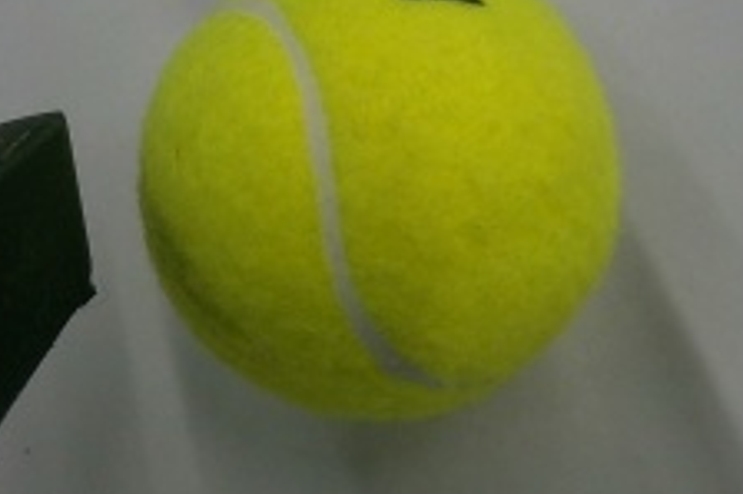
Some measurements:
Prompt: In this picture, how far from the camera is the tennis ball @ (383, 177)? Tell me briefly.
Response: The tennis ball @ (383, 177) sits about 0.075 metres away.

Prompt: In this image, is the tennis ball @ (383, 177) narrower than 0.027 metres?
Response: Nope

